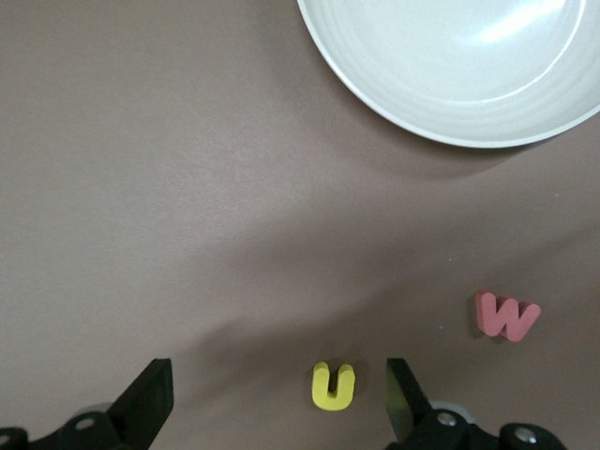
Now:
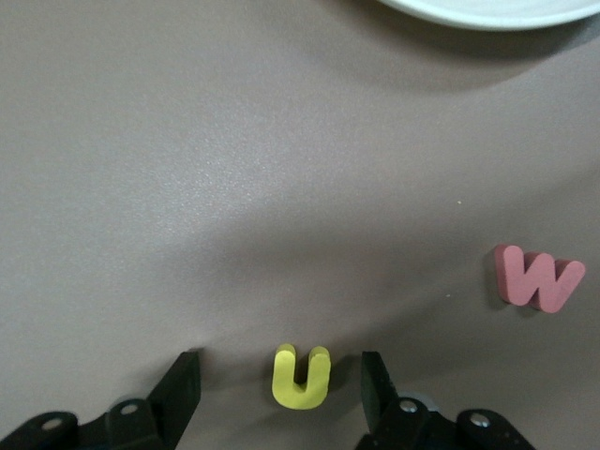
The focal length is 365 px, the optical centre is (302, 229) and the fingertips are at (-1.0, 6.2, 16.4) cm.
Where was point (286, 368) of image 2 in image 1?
[322, 380]
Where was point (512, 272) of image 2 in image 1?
[487, 311]
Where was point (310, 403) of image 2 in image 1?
[340, 406]
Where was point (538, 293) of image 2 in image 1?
[506, 327]
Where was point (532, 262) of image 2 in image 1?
[502, 304]
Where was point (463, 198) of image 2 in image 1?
[453, 256]
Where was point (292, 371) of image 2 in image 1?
[327, 383]
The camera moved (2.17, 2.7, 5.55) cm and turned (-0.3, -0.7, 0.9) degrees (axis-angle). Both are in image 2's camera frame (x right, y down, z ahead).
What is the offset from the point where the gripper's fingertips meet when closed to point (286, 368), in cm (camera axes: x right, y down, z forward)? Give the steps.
Match in image 1: (322, 380)
Lens distortion: small
Without the rotation = (322, 380) rotated by (0.3, 0.7, -0.9) degrees = (329, 378)
Shift in x = 329 - 286 = 43 px
Pixels from centre = 329 - 302 = 27 px
Depth = (focal length · move right - pixels from centre · move ahead) / shift = (365 · 2.17 - 27 · 5.55) / 43 = (792.05 - 149.85) / 43 = 642.2 / 43 = 14.9 cm
Right of the camera = (x - centre x) · depth / focal length = (286 - 302) · 14.9 / 365 = -0.7 cm
Down from the camera = (y - centre y) · depth / focal length = (368 - 229) · 14.9 / 365 = 5.7 cm
From the fingertips = (right, down, depth) - fingertips = (-0.7, 5.7, 14.9) - (-1.0, 6.2, 16.4) = (0.3, -0.5, -1.5) cm
Would closing now pinch that exact spot? yes
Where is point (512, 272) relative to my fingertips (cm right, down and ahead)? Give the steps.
Match in image 1: (487, 311)
Lens distortion: small
Without the rotation = (487, 311) rotated by (0.3, 0.7, -0.9) degrees = (494, 307)
Shift in y = 307 - 272 = 35 px
Pixels from centre = 307 - 229 = 78 px
Depth = (focal length · move down - pixels from centre · move ahead) / shift = (365 · 2.7 - 78 · 5.55) / 35 = (985.5 - 432.9) / 35 = 552.6 / 35 = 15.8 cm
Right of the camera = (x - centre x) · depth / focal length = (512 - 302) · 15.8 / 365 = 9.1 cm
Down from the camera = (y - centre y) · depth / focal length = (272 - 229) · 15.8 / 365 = 1.9 cm
From the fingertips = (right, down, depth) - fingertips = (9.1, 1.9, 15.8) - (-1.0, 6.2, 16.4) = (10.1, -4.3, -0.6) cm
Would closing now pinch that exact spot? no
